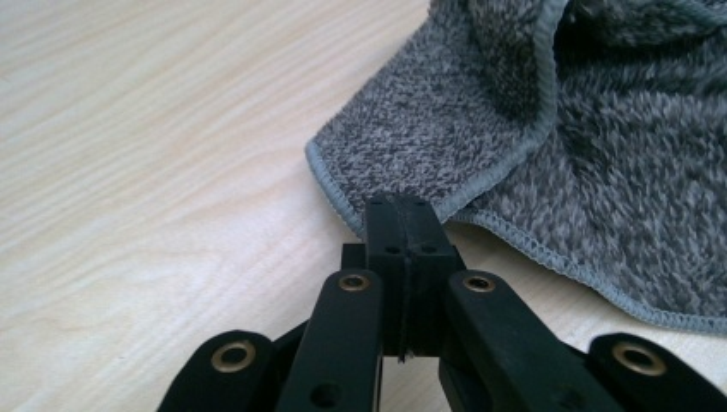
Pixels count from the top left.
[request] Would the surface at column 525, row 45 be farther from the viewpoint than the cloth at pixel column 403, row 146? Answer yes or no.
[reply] no
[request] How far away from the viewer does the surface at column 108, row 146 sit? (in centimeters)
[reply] about 16.9 cm
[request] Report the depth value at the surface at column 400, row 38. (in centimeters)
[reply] about 19.3 cm
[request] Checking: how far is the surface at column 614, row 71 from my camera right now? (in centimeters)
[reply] about 13.7 cm
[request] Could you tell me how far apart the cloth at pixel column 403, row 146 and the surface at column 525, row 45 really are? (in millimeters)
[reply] about 47 mm
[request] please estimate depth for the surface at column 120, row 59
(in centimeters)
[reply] about 19.9 cm
